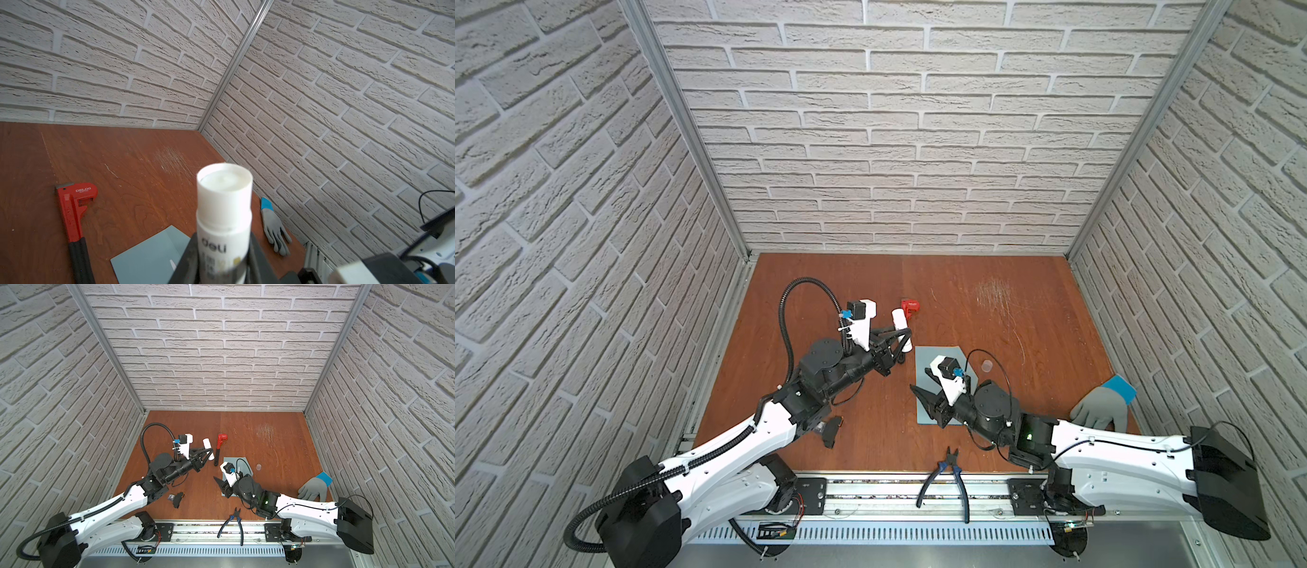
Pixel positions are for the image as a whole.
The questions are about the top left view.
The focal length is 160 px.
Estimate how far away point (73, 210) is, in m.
0.294
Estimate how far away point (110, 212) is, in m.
0.340
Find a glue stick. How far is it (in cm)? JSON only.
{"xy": [224, 221], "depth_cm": 6.4}
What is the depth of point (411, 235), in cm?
50.1
